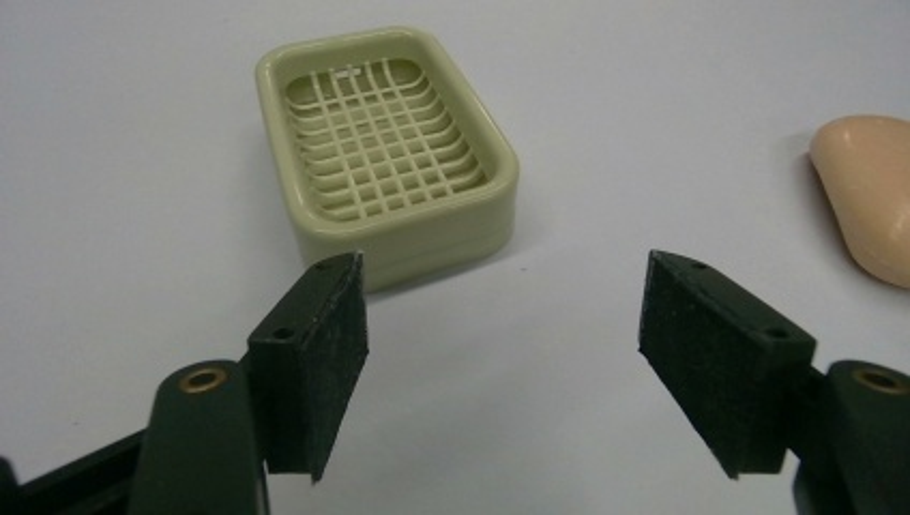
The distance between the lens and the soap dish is 20 centimeters.
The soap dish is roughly 8 centimeters across.
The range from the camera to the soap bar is 18 centimeters.
